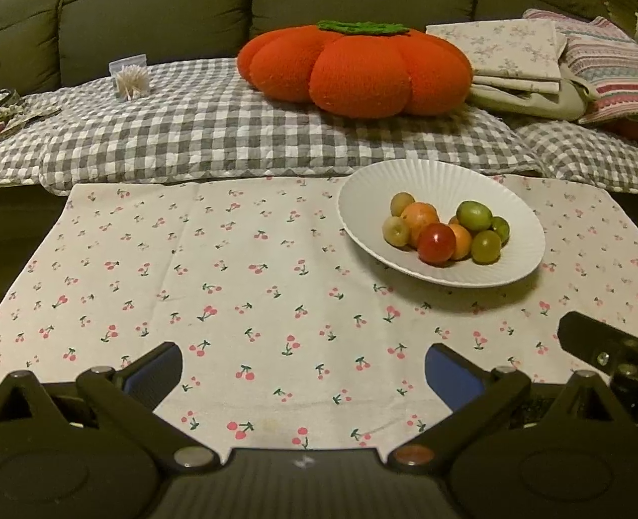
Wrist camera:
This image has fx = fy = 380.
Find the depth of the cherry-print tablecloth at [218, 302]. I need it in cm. 30.8 cm
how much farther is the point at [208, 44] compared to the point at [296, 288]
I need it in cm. 47.6 cm
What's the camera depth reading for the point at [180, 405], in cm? 23.3 cm
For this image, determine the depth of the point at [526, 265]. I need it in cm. 29.7 cm
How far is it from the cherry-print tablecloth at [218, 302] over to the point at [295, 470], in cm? 26.4 cm
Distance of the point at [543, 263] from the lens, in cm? 35.1 cm
